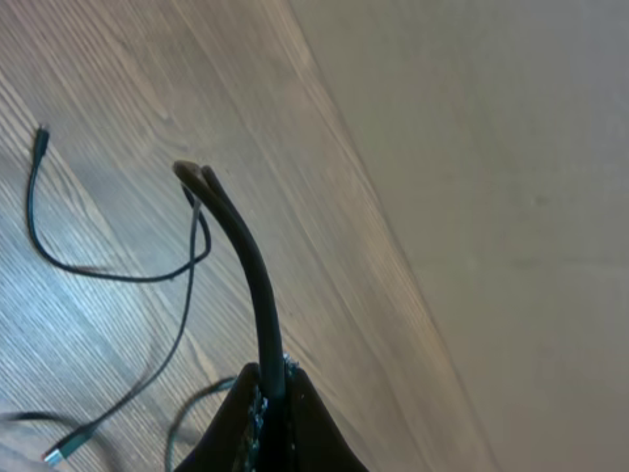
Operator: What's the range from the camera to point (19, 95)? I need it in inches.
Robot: The camera is 14.1 inches from point (19, 95).
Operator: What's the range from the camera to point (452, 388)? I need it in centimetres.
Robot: Close to 84.1 centimetres.
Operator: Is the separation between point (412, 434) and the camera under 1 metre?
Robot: yes
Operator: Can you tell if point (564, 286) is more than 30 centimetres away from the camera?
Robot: yes
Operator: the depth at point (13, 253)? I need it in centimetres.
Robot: The camera is 35.0 centimetres from point (13, 253).
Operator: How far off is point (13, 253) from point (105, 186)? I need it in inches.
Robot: 4.0 inches or so.
